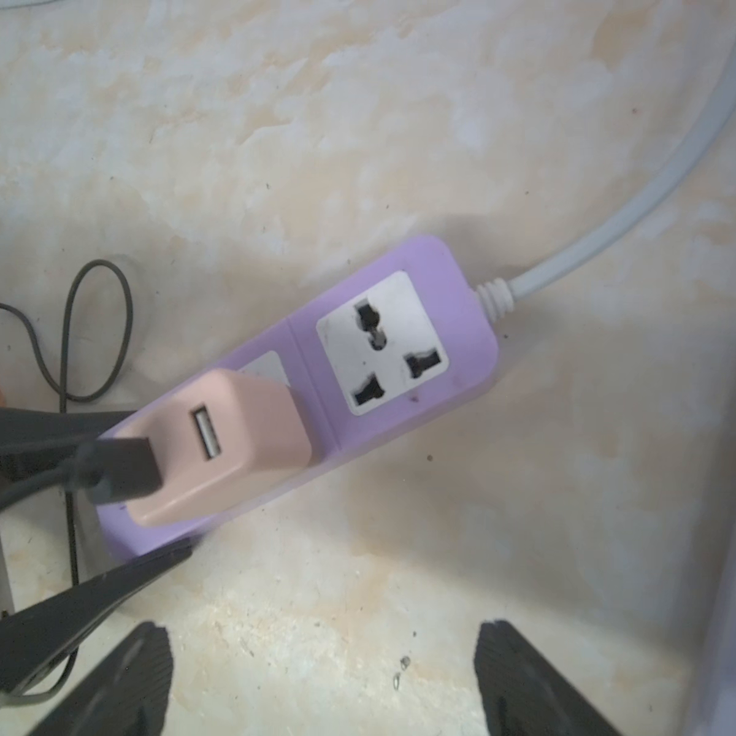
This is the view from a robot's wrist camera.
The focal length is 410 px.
how much further does the gripper need to advance to be level with the strip at (x=391, y=347)
0.054 m
what's the in-plane offset to the strip at (x=391, y=347) from the tool tip's line
Right 0.019 m; up 0.041 m
How far do the arm's fingertips sit from the plug at (x=231, y=439)?
0.045 m
